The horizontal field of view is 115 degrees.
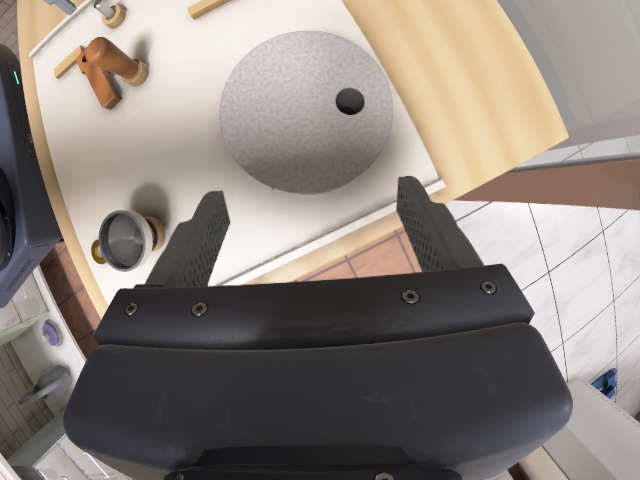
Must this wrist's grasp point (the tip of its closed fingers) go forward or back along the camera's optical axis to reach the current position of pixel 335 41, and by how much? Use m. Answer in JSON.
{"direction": "forward", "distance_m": 0.048}

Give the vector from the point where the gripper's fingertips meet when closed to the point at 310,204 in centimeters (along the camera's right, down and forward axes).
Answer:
(-0.4, -1.1, 12.6)

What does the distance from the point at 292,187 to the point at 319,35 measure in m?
0.121

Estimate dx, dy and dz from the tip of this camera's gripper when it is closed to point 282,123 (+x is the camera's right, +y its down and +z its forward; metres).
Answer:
(-0.023, -0.063, 0.057)

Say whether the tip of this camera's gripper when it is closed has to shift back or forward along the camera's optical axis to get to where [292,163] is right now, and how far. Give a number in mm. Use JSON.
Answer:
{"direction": "forward", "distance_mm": 61}

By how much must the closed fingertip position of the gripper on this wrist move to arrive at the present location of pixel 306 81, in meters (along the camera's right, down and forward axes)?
(-0.005, -0.096, 0.053)

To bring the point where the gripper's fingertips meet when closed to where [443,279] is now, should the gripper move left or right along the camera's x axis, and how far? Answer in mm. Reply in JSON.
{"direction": "right", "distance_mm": 35}

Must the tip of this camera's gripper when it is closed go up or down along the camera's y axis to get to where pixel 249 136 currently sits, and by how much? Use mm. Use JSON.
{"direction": "up", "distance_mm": 55}

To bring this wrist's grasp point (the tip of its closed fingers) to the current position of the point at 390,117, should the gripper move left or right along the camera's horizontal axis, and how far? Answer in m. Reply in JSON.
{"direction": "right", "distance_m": 0.056}

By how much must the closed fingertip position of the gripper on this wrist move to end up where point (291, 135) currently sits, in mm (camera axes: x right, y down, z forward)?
(-16, -54, 58)

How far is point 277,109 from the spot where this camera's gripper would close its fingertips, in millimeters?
97

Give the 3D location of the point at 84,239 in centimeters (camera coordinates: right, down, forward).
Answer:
(-26.9, -0.1, 29.7)

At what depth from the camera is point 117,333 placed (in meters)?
0.066

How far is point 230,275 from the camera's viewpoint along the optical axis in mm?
298

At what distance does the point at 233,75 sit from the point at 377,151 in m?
0.124

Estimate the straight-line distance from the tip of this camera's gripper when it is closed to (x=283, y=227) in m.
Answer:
0.133

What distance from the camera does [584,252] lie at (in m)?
1.116

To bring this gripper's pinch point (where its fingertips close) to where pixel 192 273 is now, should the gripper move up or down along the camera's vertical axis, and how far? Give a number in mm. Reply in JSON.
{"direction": "down", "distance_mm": 33}

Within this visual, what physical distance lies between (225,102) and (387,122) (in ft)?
0.398

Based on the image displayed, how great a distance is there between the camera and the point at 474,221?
1110 millimetres
